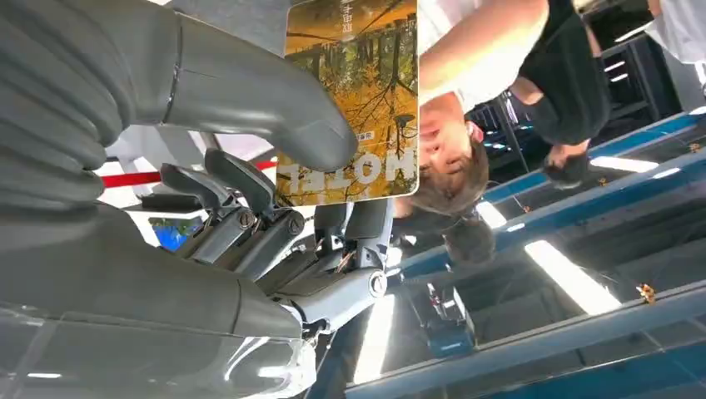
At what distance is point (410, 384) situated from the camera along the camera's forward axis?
8.028 feet

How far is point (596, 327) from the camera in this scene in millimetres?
2150

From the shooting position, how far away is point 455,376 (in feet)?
7.803

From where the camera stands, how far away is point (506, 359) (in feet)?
7.593

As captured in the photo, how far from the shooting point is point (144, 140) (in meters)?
1.308

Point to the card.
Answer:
[358,92]

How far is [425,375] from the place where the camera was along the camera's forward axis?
94.84 inches

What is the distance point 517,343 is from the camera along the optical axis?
229.1 cm

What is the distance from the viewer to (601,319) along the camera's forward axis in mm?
2131
